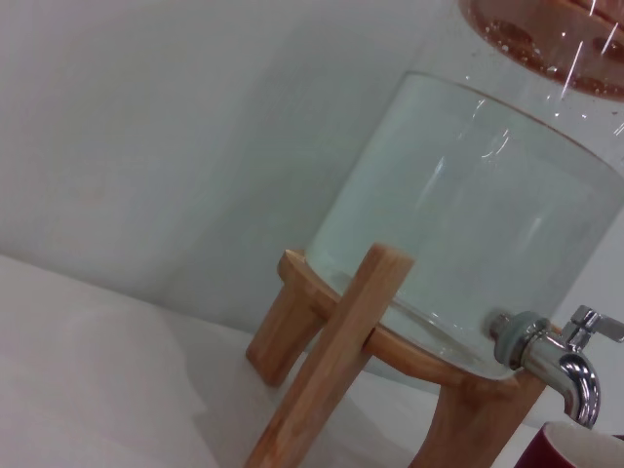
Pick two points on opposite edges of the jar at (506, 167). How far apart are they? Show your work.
Real size ≈ 13.2 cm
Edges: (390, 104), (610, 224)
Size in the image = √((610 - 390)² + (224 - 104)²) = 251 px
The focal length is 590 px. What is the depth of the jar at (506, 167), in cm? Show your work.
Distance = focal length × real size / size in the image = 590 × 13.2 / 251 = 31.0 cm
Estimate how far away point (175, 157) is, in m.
0.430
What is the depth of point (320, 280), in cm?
32.3
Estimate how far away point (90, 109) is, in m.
0.398
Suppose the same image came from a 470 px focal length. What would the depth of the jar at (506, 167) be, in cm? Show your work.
Distance = focal length × real size / size in the image = 470 × 13.2 / 251 = 24.7 cm
